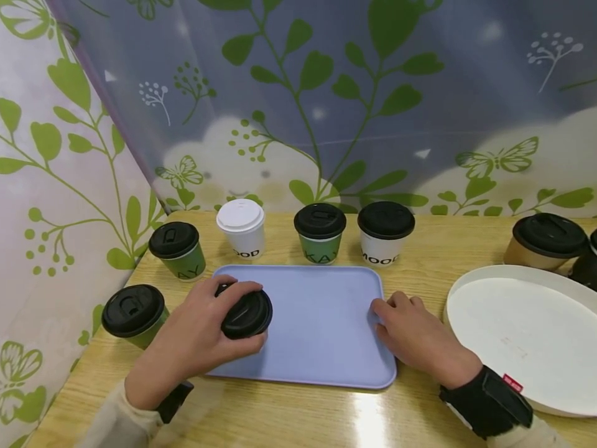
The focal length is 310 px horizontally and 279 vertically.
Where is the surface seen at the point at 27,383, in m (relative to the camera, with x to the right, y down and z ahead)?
(-0.359, 0.236, 0.379)

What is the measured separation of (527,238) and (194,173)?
612 millimetres

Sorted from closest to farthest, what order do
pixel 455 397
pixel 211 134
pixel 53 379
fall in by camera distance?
pixel 455 397 → pixel 53 379 → pixel 211 134

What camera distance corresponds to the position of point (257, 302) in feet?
1.27

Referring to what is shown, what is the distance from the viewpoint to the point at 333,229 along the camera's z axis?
0.52 meters

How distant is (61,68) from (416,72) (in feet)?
1.75

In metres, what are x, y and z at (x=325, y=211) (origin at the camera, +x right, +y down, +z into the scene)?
(0.044, -0.024, 0.528)

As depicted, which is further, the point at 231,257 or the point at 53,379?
the point at 231,257

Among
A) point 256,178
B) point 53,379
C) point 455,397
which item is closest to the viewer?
point 455,397

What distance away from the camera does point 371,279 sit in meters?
0.57

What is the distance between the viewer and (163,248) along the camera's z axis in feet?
1.69

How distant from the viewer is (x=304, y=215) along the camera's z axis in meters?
0.53

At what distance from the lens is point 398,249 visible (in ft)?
1.88

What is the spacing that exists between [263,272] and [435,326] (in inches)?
11.85

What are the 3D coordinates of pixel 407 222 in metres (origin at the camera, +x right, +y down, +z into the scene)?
(0.173, -0.003, 0.525)

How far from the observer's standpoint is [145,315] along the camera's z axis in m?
0.41

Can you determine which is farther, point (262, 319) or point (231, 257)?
point (231, 257)

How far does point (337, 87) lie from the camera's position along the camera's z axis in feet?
1.65

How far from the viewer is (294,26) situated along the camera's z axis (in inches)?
17.47

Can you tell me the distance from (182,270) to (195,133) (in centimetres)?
29.6

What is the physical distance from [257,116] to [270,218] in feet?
0.80

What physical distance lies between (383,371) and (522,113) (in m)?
0.48

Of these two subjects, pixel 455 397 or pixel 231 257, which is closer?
pixel 455 397
